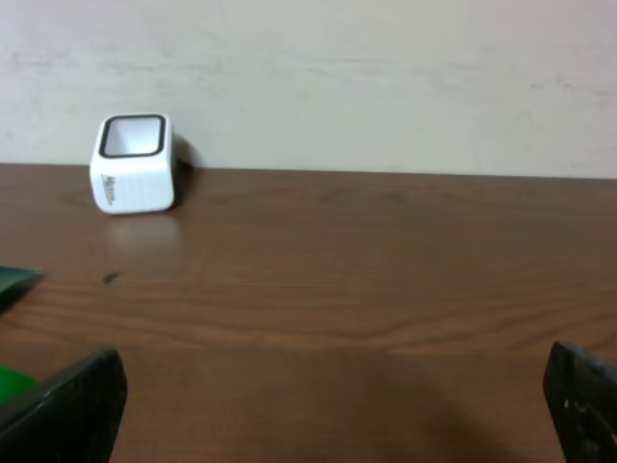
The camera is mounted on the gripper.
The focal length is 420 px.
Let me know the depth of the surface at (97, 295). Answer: roughly 15 inches
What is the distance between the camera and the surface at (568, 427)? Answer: roughly 3 inches
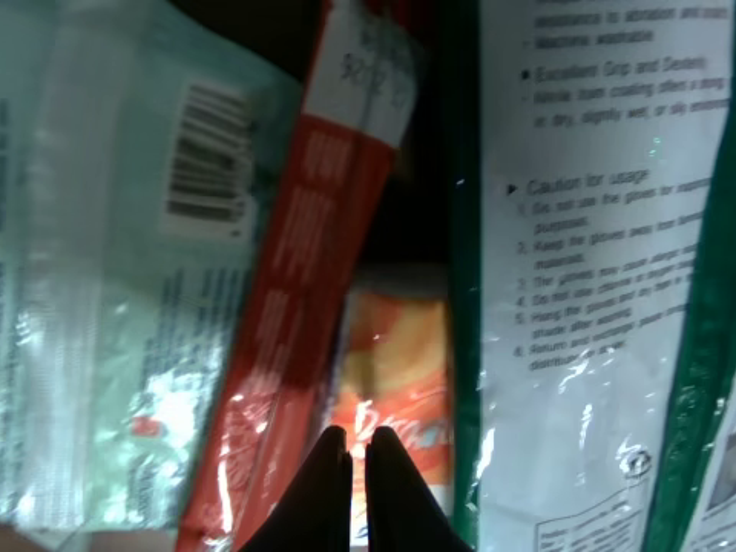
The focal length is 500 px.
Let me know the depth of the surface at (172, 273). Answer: roughly 4 inches
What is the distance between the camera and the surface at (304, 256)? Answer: roughly 4 inches
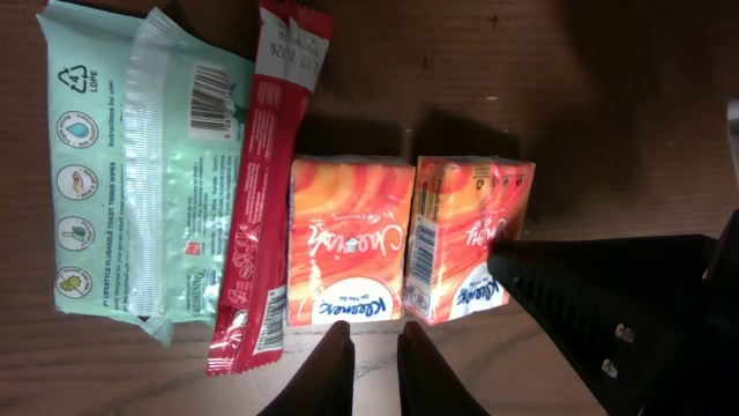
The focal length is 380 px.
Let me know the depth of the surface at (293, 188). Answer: roughly 6 inches
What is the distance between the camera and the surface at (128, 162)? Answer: roughly 5 inches
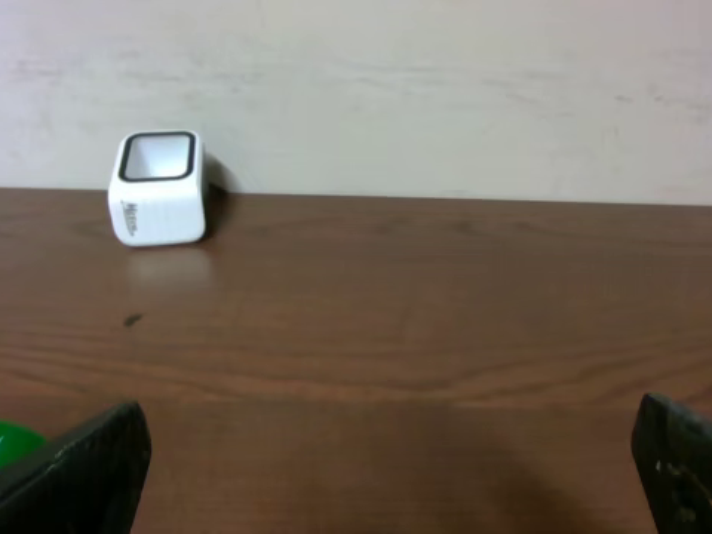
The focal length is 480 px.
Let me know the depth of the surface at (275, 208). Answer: roughly 23 inches
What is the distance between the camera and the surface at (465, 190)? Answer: roughly 24 inches
